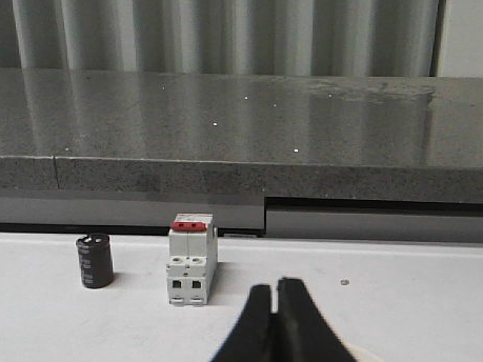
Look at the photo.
If this image had been mistakenly mirrored left-to-right, on which side of the breaker would the capacitor appear, left or right? Right
Which side should I shove the capacitor from, left or right, so it slides out of the frame across the closer side edge? Right
